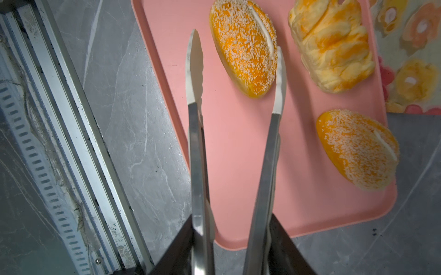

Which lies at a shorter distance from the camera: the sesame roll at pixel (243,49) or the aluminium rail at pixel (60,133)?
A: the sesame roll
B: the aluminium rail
A
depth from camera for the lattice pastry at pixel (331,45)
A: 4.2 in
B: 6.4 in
B
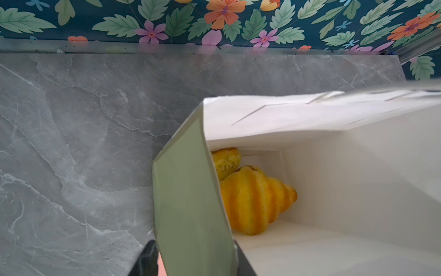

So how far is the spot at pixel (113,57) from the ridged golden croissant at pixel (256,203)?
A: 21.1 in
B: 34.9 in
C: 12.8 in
C
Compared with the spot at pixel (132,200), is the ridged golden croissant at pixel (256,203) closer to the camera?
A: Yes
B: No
A
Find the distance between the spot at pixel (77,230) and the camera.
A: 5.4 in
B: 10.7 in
B
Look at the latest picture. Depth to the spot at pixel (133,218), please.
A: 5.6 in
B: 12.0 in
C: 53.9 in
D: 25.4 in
B
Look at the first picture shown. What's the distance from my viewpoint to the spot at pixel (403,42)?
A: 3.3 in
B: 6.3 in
B
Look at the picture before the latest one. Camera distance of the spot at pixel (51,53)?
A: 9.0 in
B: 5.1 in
A
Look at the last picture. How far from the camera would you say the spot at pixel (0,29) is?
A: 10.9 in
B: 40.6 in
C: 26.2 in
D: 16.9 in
A
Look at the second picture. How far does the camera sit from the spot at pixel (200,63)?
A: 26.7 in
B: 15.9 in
B
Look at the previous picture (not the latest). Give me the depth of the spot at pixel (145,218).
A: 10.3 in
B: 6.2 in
A
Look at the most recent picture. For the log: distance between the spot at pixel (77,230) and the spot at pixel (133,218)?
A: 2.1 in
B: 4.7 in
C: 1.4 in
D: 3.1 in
D
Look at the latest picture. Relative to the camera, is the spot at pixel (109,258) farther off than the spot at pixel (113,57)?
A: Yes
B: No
B
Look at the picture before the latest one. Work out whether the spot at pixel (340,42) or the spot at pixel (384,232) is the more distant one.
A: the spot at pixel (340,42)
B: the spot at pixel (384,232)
B
